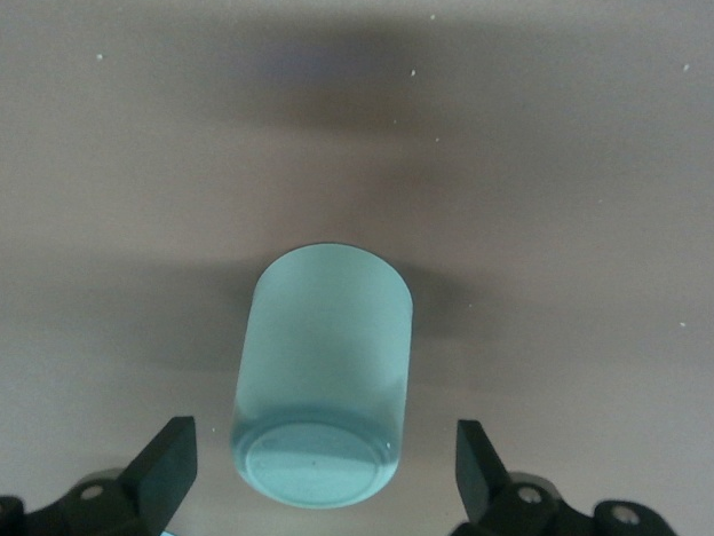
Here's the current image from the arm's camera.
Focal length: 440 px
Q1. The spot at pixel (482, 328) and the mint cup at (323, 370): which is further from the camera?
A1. the spot at pixel (482, 328)

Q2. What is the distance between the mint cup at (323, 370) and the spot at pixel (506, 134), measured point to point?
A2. 4.3 in

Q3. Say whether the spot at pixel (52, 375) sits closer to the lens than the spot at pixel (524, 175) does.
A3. no

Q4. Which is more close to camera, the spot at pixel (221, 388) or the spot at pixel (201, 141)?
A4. the spot at pixel (201, 141)

